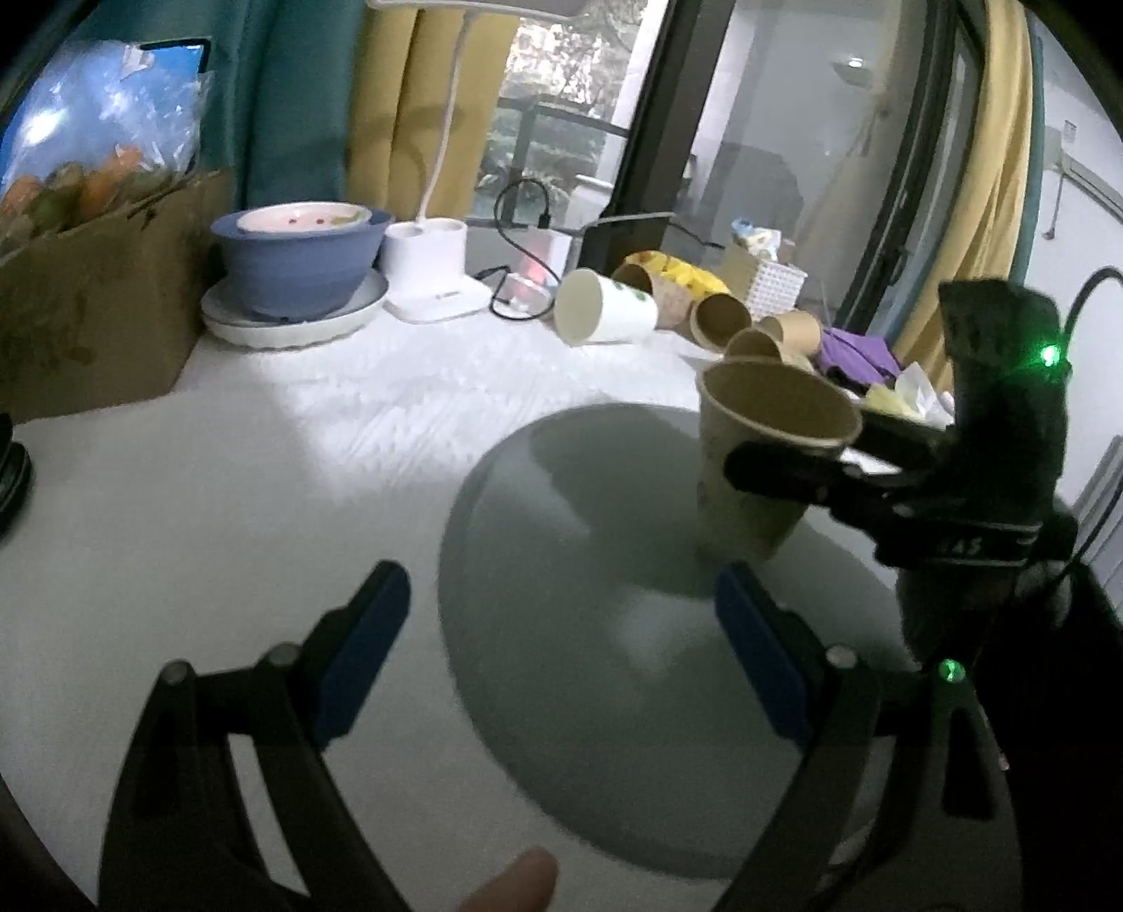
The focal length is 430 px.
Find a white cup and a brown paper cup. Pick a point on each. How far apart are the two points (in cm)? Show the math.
White cup: pixel (594, 309), depth ≈ 35.6 cm
Brown paper cup: pixel (750, 397), depth ≈ 19.7 cm
Offset across the image ≈ 11.6 cm
Depth offset = 35.6 - 19.7 = 15.9 cm
Distance = sqrt(offset across the image^2 + depth offset^2) = sqrt(11.6^2 + 15.9^2) = 19.7 cm
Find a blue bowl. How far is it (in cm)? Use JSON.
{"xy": [282, 276], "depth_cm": 24.6}
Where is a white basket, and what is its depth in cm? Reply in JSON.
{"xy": [770, 286], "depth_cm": 50.0}
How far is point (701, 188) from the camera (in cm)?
58.2
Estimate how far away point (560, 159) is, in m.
0.49
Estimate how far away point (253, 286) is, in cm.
24.5
